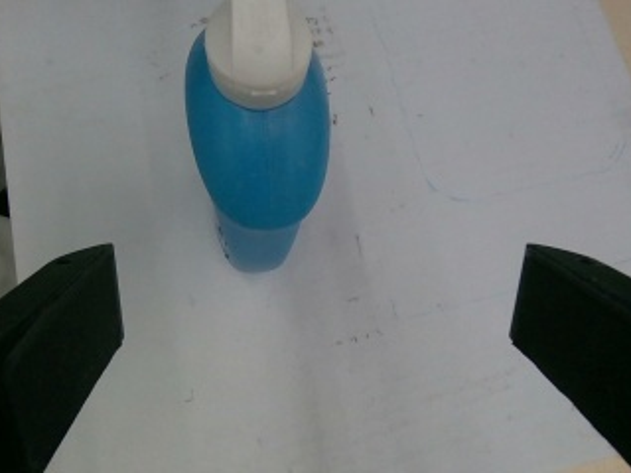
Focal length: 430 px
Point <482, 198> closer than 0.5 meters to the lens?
yes

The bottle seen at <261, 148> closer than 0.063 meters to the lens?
no

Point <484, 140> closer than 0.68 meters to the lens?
yes

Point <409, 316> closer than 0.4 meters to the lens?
yes

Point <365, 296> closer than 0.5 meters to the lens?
yes

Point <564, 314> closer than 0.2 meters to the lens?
yes

